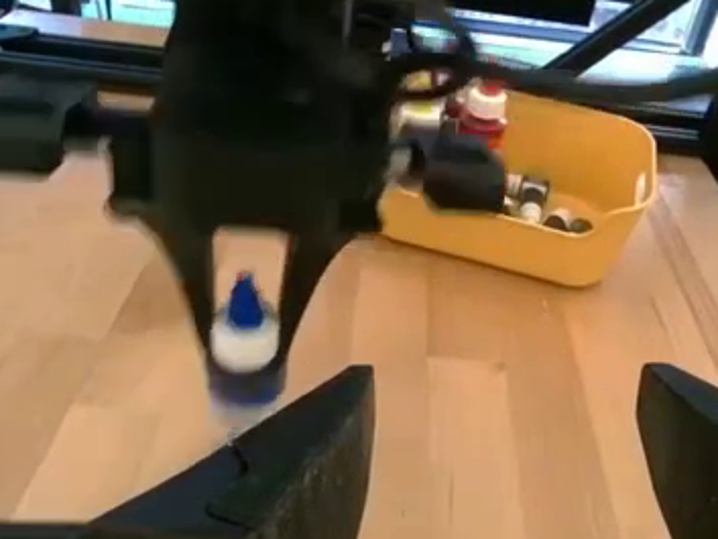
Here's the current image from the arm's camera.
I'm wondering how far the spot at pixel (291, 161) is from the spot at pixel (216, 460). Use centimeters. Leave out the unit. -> 12.7
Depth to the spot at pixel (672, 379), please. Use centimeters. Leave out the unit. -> 9.1
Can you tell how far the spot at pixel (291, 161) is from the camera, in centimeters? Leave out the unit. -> 19.0
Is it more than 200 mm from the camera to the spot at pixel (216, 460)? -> nope
